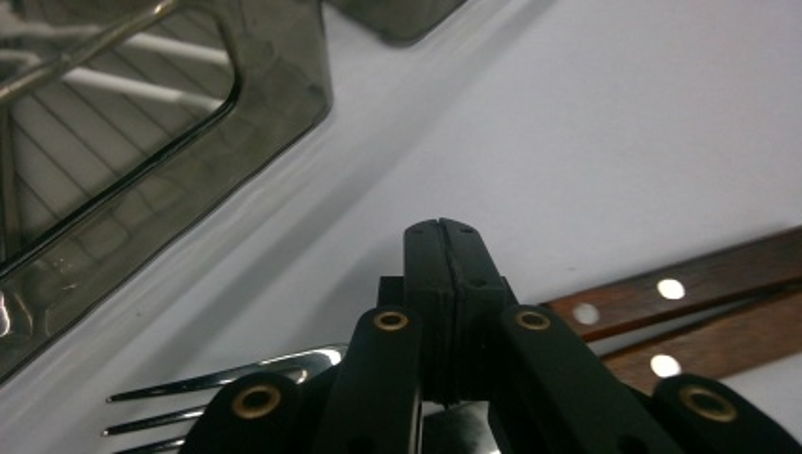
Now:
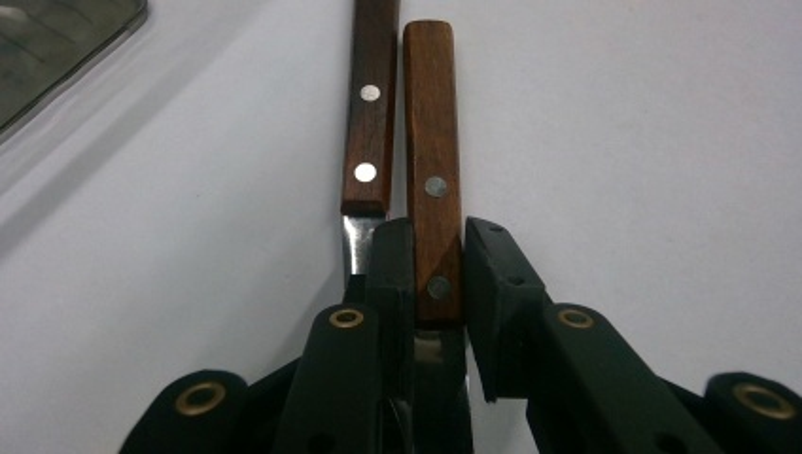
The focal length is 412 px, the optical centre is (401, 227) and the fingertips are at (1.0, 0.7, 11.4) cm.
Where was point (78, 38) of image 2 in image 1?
[273, 132]
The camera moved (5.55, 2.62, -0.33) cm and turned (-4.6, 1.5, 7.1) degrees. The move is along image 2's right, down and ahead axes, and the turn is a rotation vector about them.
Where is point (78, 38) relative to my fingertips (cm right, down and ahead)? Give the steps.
In image 1: (273, 132)
Lens distortion: small
Corrected for the turn = (273, 132) rotated by (4.6, -1.5, -7.1) degrees = (245, 113)
Shift in x = 245 − 78 = 167 px
Pixels from centre = 245 − 401 = -156 px
Depth = (focal length × move right − pixels from centre × move ahead) / shift = (412 × 5.55 − (-156) × (-0.33)) / 167 = (2286.6 − 51.48) / 167 = 2235.12 / 167 = 13.4 cm
Right of the camera = (x − centre x) × depth / focal length = (78 − 401) × 13.4 / 412 = -10.5 cm
Down from the camera = (y − centre y) × depth / focal length = (38 − 227) × 13.4 / 412 = -6.1 cm
From the fingertips = (right, down, depth) − fingertips = (-10.5, -6.1, 13.4) − (1.0, 0.7, 11.4) = (-11.5, -6.8, 2.0) cm
Between the fingers? no
